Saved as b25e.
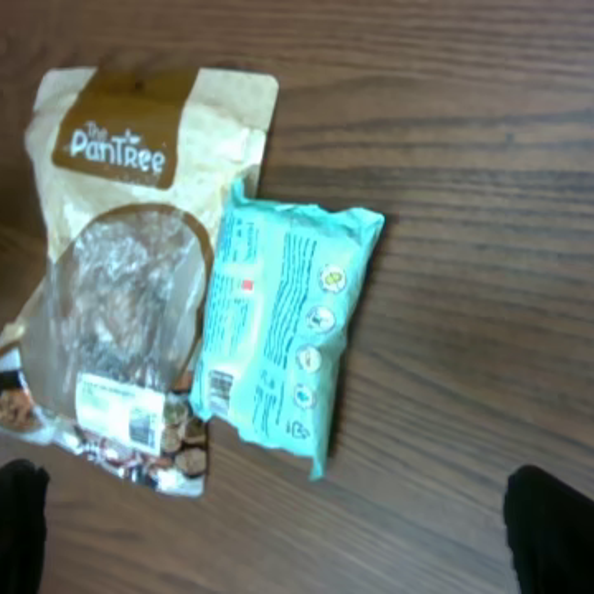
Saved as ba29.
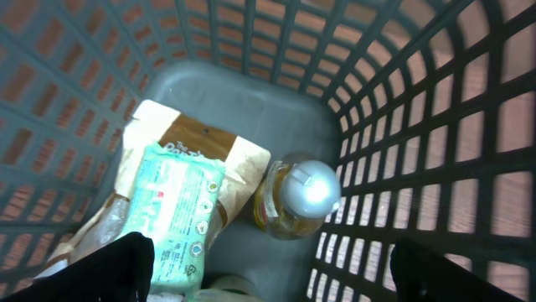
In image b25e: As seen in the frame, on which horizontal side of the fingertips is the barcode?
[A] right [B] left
[B] left
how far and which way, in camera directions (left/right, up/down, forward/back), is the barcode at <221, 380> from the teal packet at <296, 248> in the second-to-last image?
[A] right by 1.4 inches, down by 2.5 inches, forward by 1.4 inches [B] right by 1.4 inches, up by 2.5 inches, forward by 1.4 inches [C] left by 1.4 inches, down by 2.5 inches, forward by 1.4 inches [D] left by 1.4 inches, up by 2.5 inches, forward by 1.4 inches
[C] left by 1.4 inches, down by 2.5 inches, forward by 1.4 inches
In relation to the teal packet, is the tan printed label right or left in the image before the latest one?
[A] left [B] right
[A] left
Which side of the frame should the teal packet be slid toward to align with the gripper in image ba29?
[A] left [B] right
[B] right
